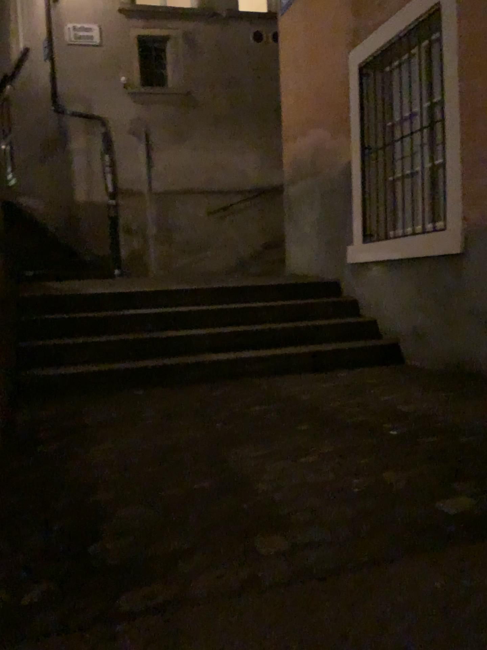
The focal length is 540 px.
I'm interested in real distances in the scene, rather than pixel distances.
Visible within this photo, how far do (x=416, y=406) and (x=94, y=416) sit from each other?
1.63 m

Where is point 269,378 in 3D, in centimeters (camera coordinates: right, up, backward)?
(17, -40, -357)

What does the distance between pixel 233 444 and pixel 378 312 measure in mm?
2437

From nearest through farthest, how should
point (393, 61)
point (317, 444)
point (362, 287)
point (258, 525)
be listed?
point (258, 525), point (317, 444), point (393, 61), point (362, 287)

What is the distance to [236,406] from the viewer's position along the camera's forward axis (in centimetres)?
290

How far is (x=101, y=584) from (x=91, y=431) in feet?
4.31

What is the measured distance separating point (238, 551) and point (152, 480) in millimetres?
601

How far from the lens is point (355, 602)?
1.14 m

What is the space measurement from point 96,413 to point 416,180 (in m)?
2.66

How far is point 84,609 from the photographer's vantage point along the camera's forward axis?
1.16 metres

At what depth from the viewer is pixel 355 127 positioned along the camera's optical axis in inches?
178

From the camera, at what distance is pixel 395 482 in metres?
1.76

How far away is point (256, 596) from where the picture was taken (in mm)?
1173

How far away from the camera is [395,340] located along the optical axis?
13.4 feet

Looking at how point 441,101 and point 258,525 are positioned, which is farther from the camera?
point 441,101

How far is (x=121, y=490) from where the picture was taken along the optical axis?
5.93ft

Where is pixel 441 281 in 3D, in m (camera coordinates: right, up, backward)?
(1.30, 0.23, -3.54)

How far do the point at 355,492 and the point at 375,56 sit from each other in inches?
146

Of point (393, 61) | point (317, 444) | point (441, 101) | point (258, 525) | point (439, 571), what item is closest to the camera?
point (439, 571)

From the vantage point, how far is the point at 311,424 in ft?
8.17

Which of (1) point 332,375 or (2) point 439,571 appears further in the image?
(1) point 332,375

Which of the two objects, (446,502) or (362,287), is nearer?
(446,502)

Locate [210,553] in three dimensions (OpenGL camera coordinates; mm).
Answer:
(-80, -592, -1366)
